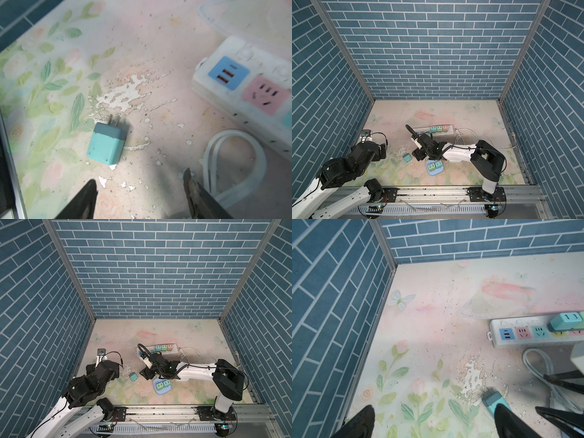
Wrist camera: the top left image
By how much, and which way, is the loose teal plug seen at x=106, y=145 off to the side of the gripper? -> left 1.7 in
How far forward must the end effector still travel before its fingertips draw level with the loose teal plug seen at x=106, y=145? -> about 2.5 in
